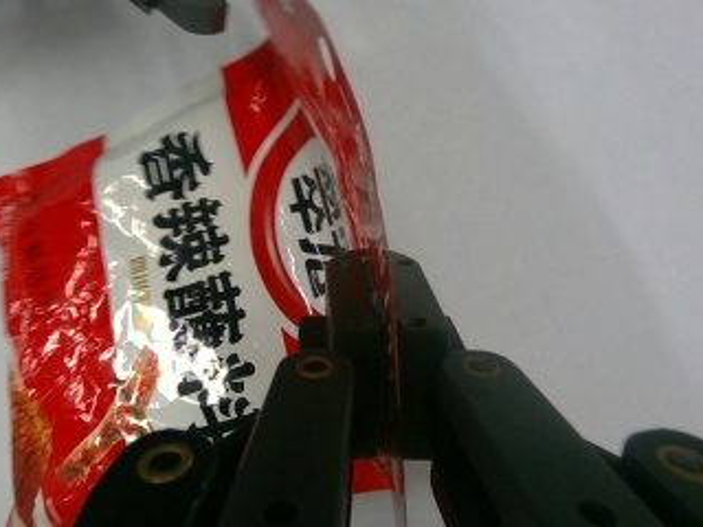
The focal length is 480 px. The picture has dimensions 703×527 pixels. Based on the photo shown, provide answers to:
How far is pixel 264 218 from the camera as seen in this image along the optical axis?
0.162 m

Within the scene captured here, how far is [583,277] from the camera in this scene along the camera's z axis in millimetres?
143

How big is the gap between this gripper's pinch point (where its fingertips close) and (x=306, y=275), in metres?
0.044

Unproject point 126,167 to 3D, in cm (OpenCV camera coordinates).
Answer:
(-8.4, -3.6, 17.4)

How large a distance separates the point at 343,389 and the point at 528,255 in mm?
98

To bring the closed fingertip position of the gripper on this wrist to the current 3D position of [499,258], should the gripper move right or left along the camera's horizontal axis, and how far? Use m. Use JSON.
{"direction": "right", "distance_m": 0.042}

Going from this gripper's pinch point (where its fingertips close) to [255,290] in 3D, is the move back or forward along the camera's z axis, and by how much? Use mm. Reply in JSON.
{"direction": "forward", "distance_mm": 43}

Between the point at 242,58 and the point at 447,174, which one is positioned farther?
the point at 242,58

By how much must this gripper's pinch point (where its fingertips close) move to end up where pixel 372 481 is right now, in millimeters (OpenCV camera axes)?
(2, 49, 9)

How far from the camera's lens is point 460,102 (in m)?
0.164

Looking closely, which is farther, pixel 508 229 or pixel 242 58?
pixel 242 58

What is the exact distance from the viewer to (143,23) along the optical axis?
0.205 metres

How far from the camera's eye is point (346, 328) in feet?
0.270

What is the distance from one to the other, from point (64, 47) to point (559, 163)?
21.7 cm

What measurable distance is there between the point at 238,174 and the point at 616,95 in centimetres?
12.6

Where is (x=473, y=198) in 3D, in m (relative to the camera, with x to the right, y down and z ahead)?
(0.039, -0.021, 0.155)

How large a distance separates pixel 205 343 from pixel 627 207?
13.6cm

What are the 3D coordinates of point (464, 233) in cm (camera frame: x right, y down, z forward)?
(3.6, -0.9, 15.3)

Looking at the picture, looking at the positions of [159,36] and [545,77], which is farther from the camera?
[159,36]

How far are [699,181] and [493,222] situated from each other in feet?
0.191

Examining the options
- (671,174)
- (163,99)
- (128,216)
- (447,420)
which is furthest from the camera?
(163,99)

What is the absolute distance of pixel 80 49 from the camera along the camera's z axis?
0.209 meters

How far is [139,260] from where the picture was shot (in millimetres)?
164

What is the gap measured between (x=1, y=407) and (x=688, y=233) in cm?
24.2

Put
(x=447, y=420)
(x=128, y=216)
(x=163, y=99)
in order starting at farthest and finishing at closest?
1. (x=163, y=99)
2. (x=128, y=216)
3. (x=447, y=420)

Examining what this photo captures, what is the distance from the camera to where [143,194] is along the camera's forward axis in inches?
6.70

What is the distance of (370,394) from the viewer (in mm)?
83
